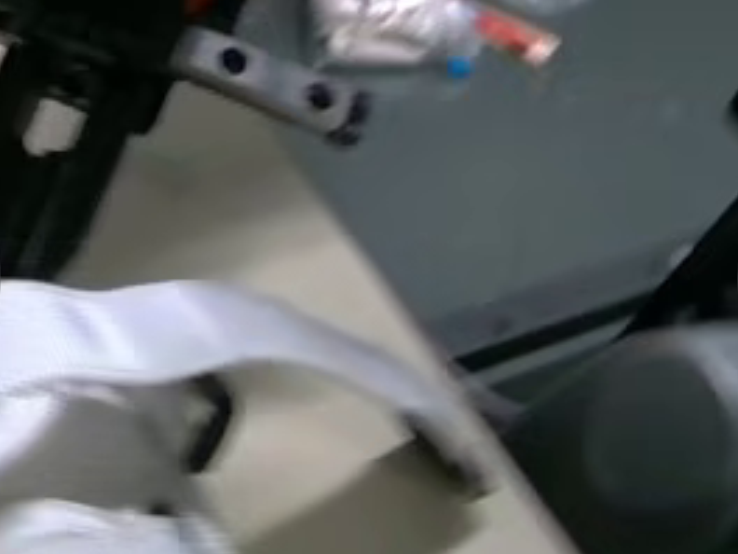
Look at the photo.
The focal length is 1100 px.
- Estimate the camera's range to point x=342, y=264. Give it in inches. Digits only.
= 11.8
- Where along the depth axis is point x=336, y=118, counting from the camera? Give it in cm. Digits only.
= 25.0
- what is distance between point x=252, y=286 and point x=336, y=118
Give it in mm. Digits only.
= 60
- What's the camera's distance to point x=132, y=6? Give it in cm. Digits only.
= 22.6
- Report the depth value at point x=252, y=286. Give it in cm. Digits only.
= 29.0
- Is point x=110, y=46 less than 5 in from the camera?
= no
